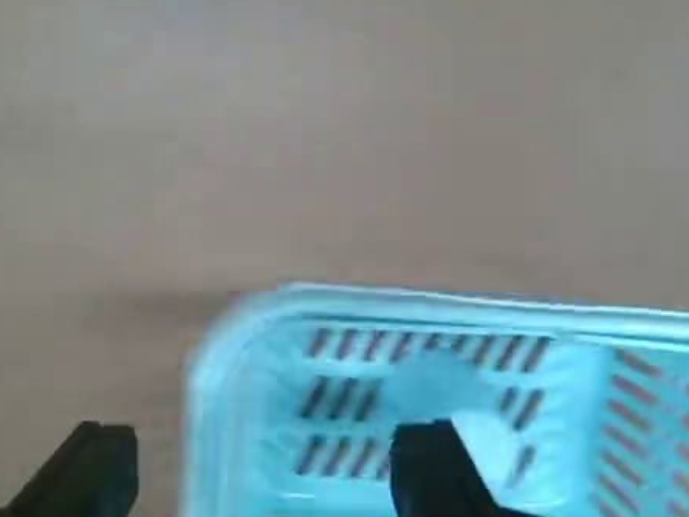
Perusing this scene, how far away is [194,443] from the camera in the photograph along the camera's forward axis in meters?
0.242

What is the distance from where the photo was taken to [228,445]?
0.829 feet

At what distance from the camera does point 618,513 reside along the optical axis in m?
0.398

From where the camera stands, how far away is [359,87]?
38.1cm

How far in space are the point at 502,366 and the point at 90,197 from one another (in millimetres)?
294

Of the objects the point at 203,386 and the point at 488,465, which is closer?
the point at 203,386

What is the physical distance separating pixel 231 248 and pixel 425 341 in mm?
143

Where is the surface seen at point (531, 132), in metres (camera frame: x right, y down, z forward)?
(0.122, -0.083, 0.399)

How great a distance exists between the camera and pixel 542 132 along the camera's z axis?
400mm

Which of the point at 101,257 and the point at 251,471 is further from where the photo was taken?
the point at 251,471

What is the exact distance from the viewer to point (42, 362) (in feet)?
1.254

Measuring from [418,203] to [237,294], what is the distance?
5.24 inches

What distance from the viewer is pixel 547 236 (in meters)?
0.410

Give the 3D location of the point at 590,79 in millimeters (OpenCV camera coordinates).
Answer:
(160, -117, 398)

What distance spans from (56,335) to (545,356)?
1.075ft

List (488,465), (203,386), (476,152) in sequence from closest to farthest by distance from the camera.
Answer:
(203,386), (476,152), (488,465)

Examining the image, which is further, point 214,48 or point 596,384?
point 596,384

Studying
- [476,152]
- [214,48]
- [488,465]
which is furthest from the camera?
[488,465]

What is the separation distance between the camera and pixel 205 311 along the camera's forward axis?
390mm

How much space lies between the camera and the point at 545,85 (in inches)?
15.57

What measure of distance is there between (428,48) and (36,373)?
33.1 cm

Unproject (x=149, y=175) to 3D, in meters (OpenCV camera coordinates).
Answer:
(-0.124, -0.053, 0.373)

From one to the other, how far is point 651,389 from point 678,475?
4.9 cm
